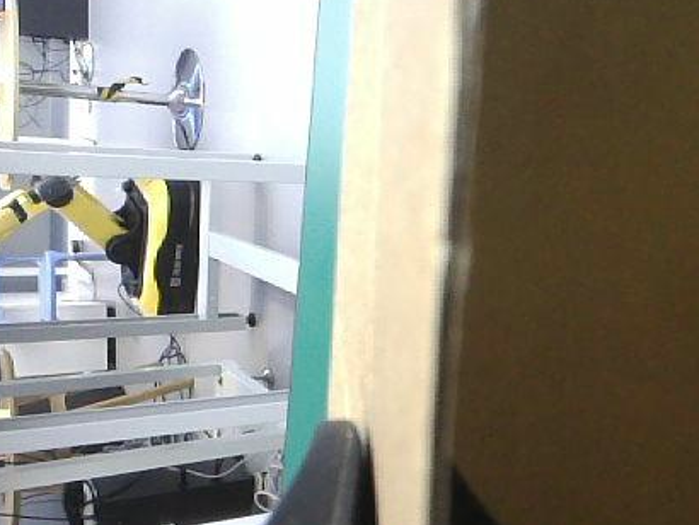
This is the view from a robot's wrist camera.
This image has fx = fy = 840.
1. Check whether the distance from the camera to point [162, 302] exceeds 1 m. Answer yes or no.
Yes.
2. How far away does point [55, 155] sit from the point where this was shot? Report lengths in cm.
The camera sees point [55, 155] at a depth of 110.9 cm.
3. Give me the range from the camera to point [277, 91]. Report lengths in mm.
Measured from the camera, point [277, 91] is 1675 mm away.
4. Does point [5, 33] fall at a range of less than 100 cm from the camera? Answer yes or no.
No.
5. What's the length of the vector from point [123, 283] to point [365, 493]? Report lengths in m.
Measured in 3D, the distance from point [123, 283] to point [365, 493] is 1.726 m.
